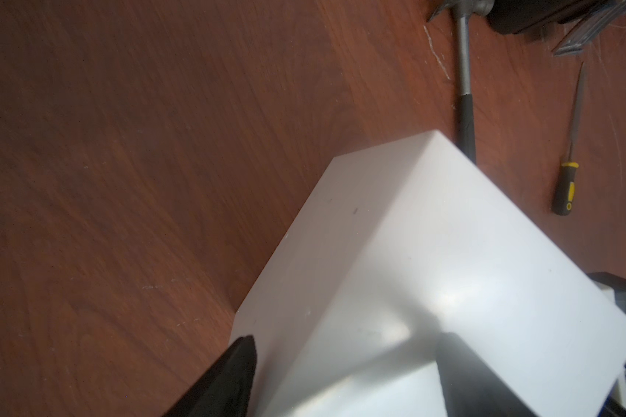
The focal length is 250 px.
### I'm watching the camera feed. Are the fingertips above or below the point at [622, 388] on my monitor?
Above

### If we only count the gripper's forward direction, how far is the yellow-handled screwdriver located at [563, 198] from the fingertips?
21.0 centimeters

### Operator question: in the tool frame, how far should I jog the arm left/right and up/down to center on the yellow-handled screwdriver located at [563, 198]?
Right: 26.6 centimeters, down: 4.9 centimeters

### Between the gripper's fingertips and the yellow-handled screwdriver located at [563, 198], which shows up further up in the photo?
The yellow-handled screwdriver located at [563, 198]

